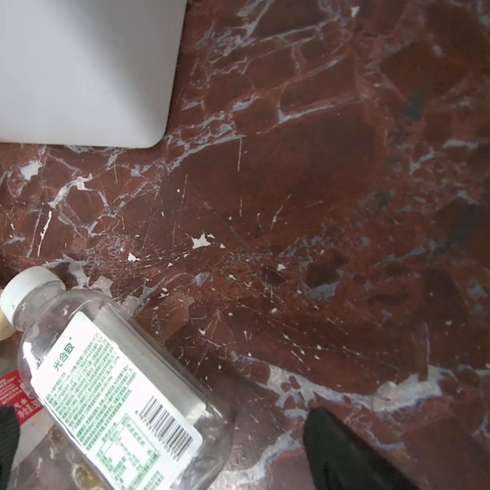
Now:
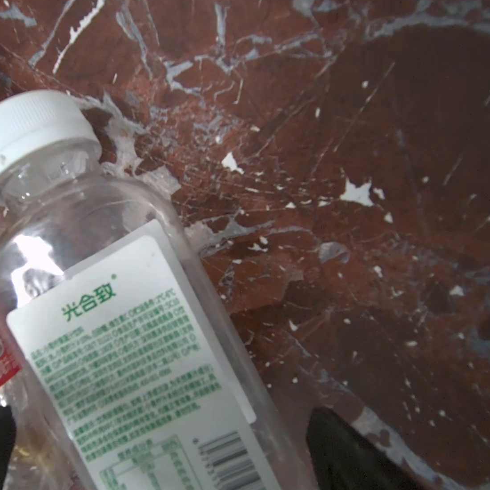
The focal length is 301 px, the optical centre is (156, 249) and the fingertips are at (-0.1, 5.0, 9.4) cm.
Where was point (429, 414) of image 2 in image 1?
[311, 351]
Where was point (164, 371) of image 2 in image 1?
[109, 378]
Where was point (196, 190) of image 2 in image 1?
[121, 279]
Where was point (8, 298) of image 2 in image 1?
[27, 373]
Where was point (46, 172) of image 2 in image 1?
[34, 303]
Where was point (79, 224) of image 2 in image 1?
[49, 320]
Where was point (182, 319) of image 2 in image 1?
[107, 345]
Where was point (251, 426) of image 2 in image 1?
[159, 390]
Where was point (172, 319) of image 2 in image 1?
[103, 347]
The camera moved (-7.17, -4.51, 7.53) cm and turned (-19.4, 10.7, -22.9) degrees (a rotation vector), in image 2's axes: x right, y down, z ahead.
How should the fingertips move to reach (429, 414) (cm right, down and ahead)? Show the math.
In image 1: (311, 351)
Lens distortion: small
Corrected for the turn = (311, 351) rotated by (19.4, -10.7, 22.9) degrees = (213, 279)
Shift in x = 213 - 429 = -216 px
Pixels from centre = 213 - 156 = 57 px
Depth = (focal length * move right - pixels from centre * move ahead) / shift = (301 * (-7.17) - 57 * 7.53) / (-216) = (-2158.17 - 429.21) / (-216) = -2587.38 / (-216) = 12.0 cm
Right of the camera: about 10.9 cm
Down from the camera: about 6.2 cm
Offset = (right, down, depth) - fingertips = (10.9, 6.2, 12.0) - (-0.1, 5.0, 9.4) = (11.0, 1.2, 2.6) cm
Is that point where the fingertips would close? no
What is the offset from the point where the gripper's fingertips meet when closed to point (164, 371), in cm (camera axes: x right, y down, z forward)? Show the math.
In image 1: (109, 378)
Lens distortion: small
Corrected for the turn = (109, 378) rotated by (19.4, -10.7, 22.9) degrees = (28, 237)
Shift in x = 28 - 164 = -136 px
Pixels from centre = 28 - 156 = -128 px
Depth = (focal length * move right - pixels from centre * move ahead) / shift = (301 * (-7.17) - (-128) * 7.53) / (-136) = (-2158.17 - (-963.84)) / (-136) = -1194.33 / (-136) = 8.8 cm
Right of the camera: about 0.2 cm
Down from the camera: about 3.4 cm
Offset = (right, down, depth) - fingertips = (0.2, 3.4, 8.8) - (-0.1, 5.0, 9.4) = (0.3, -1.6, -0.6) cm
Is that point where the fingertips would close? maybe
